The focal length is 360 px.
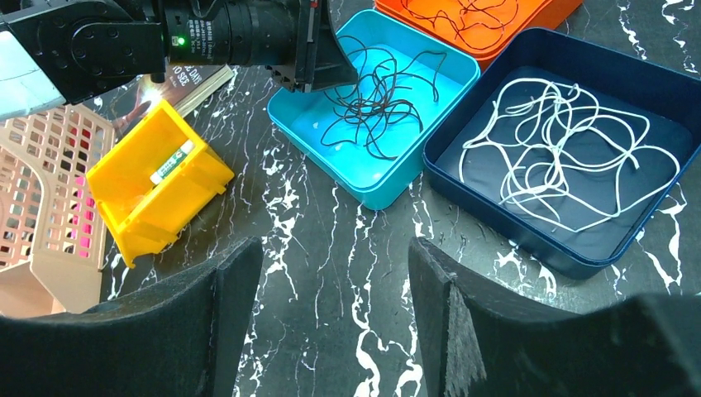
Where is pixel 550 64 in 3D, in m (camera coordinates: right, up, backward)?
(0.214, 0.148, -0.381)

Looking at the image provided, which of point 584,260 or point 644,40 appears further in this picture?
point 644,40

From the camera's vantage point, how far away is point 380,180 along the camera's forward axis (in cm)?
35.0

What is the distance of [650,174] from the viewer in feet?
1.061

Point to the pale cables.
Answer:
(562, 158)

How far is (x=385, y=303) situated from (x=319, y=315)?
7.2cm

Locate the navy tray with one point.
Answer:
(446, 165)

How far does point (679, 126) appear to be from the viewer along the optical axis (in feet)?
1.086

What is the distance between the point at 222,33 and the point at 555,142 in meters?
0.327

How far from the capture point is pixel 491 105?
39.8 centimetres

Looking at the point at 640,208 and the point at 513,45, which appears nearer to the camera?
the point at 640,208

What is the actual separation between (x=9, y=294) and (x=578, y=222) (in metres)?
0.656

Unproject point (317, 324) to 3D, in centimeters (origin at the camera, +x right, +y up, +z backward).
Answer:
(-3.6, -12.7, -37.3)

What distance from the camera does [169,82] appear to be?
583 mm

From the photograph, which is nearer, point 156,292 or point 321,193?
point 156,292

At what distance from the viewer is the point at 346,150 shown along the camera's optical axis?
438 mm

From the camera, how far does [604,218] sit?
321 mm

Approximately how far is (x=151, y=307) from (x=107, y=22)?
23.8cm

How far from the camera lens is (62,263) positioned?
1.450ft
